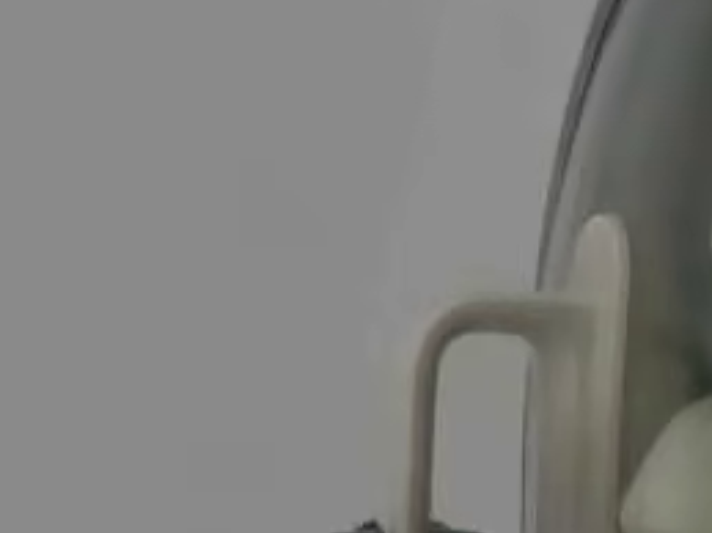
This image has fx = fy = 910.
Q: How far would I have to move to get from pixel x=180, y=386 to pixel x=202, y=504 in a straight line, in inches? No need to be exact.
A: 3 in
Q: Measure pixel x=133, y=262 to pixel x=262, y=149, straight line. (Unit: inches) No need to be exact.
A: 4 in
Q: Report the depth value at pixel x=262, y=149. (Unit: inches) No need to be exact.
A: 20 in
